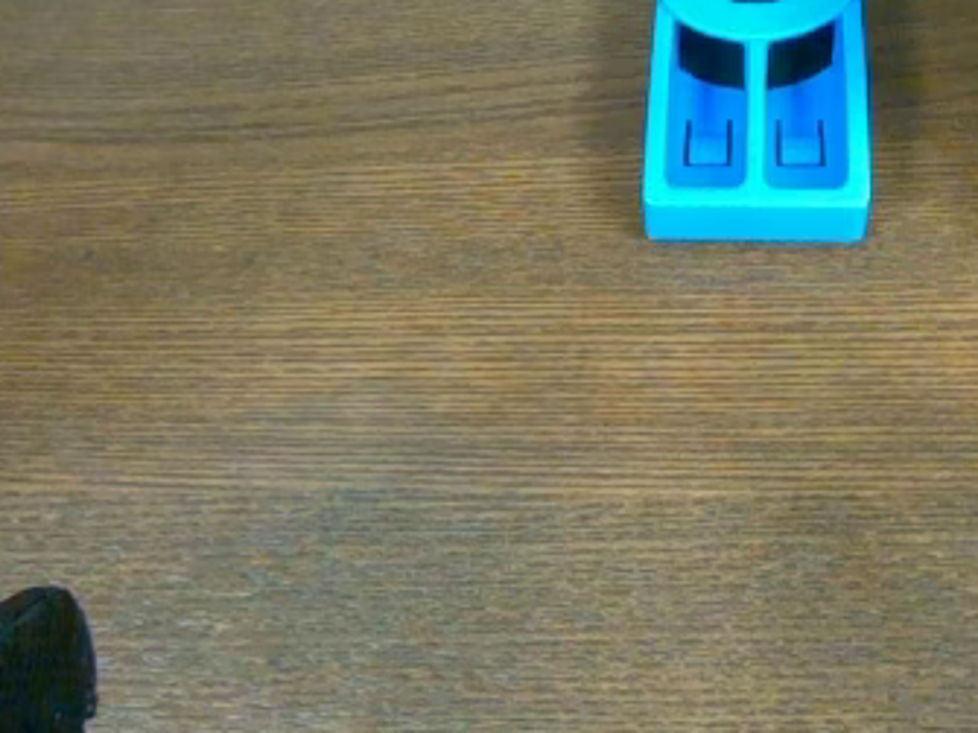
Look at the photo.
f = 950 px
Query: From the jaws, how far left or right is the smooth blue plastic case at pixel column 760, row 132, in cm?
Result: 4.7 centimetres to the right.
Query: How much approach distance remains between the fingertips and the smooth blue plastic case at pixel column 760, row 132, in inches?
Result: About 5.9 inches along the axis.
